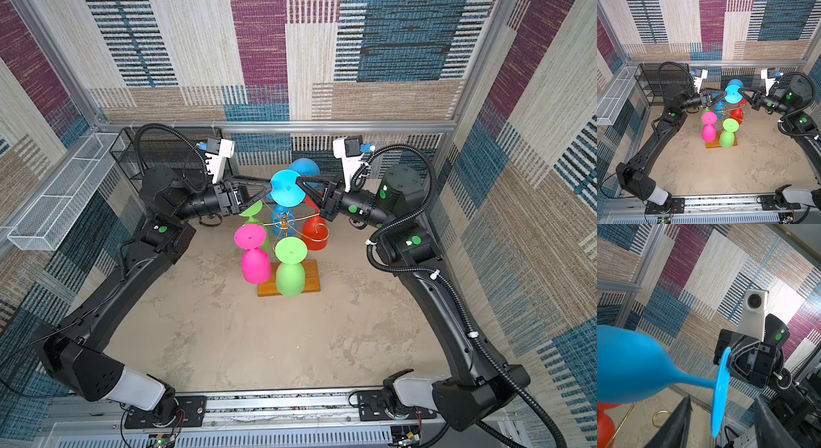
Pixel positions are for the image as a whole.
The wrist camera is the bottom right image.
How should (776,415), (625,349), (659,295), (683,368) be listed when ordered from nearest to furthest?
(625,349) < (776,415) < (659,295) < (683,368)

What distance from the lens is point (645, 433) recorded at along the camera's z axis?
0.530 meters

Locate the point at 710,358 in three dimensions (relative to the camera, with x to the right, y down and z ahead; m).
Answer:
(0.012, 0.121, 0.748)

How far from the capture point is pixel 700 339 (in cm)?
72.6

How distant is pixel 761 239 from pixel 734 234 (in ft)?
0.413

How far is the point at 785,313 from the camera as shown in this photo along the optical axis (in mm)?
624

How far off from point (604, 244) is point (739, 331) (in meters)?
0.551

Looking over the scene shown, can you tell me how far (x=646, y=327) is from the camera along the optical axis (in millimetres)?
753

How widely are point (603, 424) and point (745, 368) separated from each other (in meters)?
0.278

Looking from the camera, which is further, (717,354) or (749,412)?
(749,412)

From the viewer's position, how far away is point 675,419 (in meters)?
0.074

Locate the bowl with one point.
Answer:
(607,363)

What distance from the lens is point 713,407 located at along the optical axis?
0.331 ft

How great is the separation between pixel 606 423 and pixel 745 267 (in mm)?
682

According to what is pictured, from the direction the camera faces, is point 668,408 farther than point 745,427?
No

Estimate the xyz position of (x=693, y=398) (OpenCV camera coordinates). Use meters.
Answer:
(-0.089, 0.371, 0.819)

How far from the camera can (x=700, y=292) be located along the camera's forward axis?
0.658 metres

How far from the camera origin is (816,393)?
66.0 centimetres
